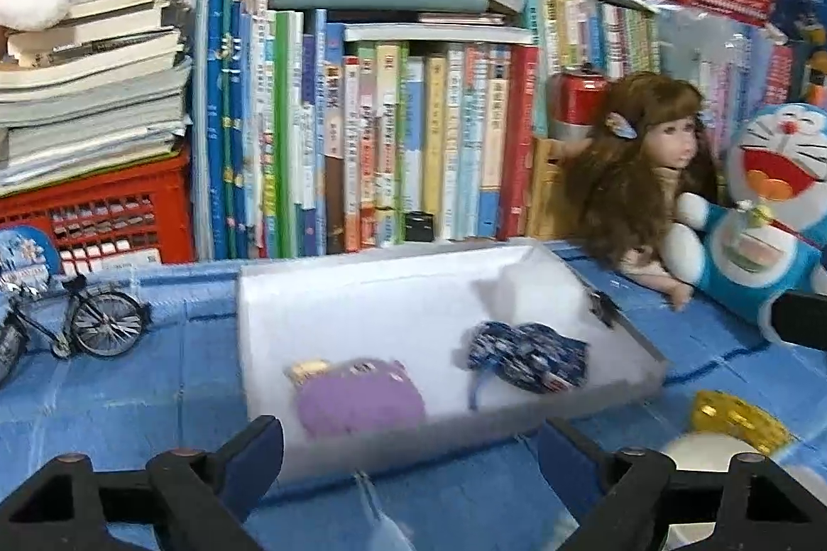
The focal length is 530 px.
Q1. If the aim is to nudge the blue floral pouch so it ends up further from the purple plush, should the gripper contact the blue floral pouch on its left or right side from the camera's perspective?
A1. left

Q2. If the robot pushed the purple plush sideways toward the blue floral pouch, would it push to the right or left, as seen by the camera?
A2. right

Q3. Sorting the image centre and the white box located at (x=624, y=397) by x ascending, which comes first, the object or the centre?
A3. the centre

Q4. Would a gripper starting at the left edge of the image have more or less risk of hitting the white box located at (x=624, y=397) than one at the right edge?
A4. less

